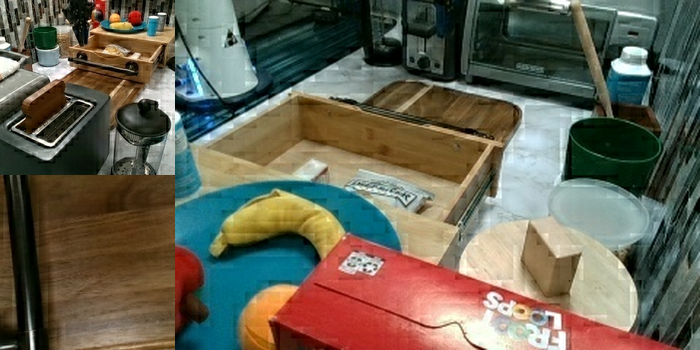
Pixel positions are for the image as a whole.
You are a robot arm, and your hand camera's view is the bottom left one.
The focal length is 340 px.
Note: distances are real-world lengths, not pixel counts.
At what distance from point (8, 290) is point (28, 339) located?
0.09m

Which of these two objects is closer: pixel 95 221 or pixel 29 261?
pixel 29 261

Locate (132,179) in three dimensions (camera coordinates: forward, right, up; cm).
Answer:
(37.0, 4.9, 9.1)

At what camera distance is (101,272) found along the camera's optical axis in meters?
0.35

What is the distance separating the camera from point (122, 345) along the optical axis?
0.34m

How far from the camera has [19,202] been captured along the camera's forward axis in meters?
0.30

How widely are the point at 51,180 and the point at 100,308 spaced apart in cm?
14.9

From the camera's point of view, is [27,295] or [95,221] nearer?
[27,295]

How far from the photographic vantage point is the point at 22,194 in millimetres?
301

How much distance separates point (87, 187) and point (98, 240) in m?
0.06

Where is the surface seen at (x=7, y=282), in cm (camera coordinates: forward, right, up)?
(35.8, -8.3, -2.1)

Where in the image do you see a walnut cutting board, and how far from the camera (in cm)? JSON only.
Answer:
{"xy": [164, 264], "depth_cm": 35.3}

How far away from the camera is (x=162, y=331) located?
342 millimetres

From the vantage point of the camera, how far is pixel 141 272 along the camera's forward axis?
1.156ft

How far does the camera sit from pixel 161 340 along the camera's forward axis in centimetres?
34.0

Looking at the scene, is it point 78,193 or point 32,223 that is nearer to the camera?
point 32,223

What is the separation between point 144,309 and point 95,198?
0.418ft

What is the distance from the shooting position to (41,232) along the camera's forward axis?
365mm
